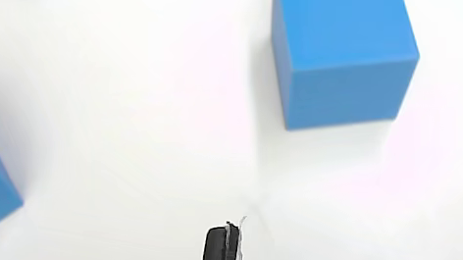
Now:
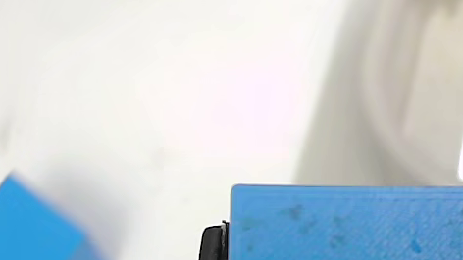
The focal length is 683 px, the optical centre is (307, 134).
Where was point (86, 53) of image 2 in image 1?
out of view
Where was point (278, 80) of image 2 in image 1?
out of view
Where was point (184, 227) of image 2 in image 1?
out of view
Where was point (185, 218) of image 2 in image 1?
out of view
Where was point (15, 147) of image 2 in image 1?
out of view
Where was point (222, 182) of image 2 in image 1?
out of view
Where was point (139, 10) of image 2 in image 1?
out of view
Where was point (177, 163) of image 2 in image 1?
out of view
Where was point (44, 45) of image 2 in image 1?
out of view
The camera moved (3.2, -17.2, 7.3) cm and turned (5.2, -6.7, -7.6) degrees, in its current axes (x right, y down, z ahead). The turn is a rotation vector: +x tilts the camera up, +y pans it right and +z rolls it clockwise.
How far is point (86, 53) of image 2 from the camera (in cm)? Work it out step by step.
Match in image 1: out of view, so can't triangulate
Estimated depth ≈ 34.7 cm
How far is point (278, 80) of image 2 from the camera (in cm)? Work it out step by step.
Match in image 1: out of view, so can't triangulate
Estimated depth ≈ 34.1 cm
